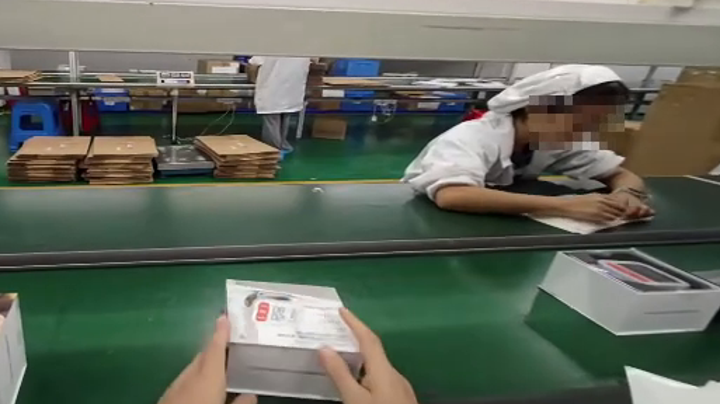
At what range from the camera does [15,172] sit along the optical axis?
242.9 cm

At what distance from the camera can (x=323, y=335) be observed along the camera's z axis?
0.51 metres

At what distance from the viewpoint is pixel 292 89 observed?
10.791ft

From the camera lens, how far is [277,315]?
1.705ft

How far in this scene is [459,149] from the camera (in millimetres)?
1266

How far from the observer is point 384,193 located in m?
1.30

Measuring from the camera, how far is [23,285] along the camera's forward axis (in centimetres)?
57.5

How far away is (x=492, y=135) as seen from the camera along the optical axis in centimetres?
132.3

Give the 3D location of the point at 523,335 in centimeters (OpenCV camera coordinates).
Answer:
(23.0, 26.6, 89.8)

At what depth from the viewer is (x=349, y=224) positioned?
1374 mm
